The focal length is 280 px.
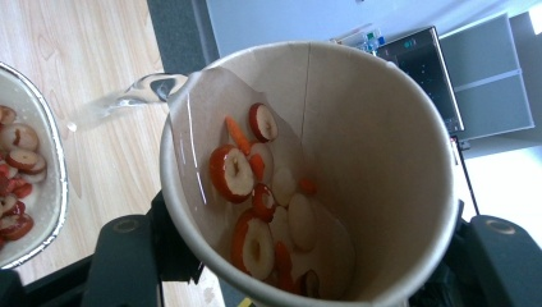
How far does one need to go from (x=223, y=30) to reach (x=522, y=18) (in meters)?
1.75

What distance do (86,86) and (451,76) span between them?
1.96 meters

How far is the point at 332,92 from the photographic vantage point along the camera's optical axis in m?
0.12

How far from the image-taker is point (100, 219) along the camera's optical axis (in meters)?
0.34

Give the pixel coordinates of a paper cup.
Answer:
(358, 159)

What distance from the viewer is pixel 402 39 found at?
5.087 feet

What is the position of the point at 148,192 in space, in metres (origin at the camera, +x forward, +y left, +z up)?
(0.412, 0.181, -0.058)

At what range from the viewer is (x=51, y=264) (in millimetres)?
289

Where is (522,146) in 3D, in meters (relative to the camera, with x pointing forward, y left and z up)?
(1.770, -1.617, 0.043)

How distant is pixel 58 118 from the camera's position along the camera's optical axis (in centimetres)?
32.8

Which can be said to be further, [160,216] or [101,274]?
[160,216]

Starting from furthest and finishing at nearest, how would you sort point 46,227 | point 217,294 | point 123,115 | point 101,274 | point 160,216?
point 217,294, point 123,115, point 46,227, point 160,216, point 101,274

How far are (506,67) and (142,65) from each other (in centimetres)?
198.1

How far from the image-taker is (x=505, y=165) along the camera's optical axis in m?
1.82

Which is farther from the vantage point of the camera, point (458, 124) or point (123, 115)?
point (458, 124)

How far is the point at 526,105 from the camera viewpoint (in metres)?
1.60

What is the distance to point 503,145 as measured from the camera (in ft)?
5.94

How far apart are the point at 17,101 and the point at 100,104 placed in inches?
7.46
